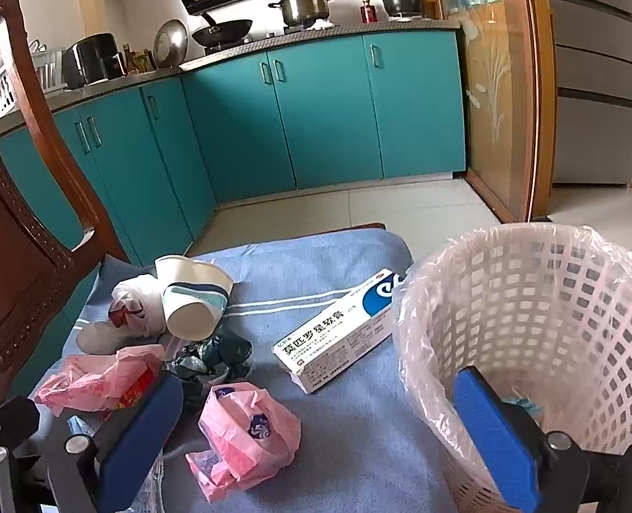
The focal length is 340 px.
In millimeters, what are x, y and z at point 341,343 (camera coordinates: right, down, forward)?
(20, 68, 259)

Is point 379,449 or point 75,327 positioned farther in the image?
point 75,327

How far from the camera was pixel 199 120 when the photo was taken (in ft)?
4.79

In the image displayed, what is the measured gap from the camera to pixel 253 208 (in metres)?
1.66

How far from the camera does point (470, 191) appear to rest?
1.46 metres

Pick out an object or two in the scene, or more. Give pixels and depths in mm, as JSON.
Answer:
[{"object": "basket", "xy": [601, 304], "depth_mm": 265}, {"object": "crumpled pink packet", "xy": [249, 432], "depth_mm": 173}]

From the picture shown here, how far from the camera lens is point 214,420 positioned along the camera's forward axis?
17.6 centimetres

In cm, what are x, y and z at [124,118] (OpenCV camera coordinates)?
(-65.0, -47.8, 95.2)

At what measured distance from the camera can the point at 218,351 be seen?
0.823ft

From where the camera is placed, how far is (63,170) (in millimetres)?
378

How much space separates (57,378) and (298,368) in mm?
219

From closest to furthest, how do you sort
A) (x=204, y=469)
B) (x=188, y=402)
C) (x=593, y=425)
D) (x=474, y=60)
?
(x=204, y=469) < (x=188, y=402) < (x=593, y=425) < (x=474, y=60)

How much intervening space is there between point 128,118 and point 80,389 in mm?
1077

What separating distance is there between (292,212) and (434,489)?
143.0 centimetres

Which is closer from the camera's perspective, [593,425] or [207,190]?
[593,425]

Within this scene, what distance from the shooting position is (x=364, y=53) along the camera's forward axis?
1.27 metres

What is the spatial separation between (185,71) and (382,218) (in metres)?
1.12

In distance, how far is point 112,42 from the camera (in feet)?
3.56
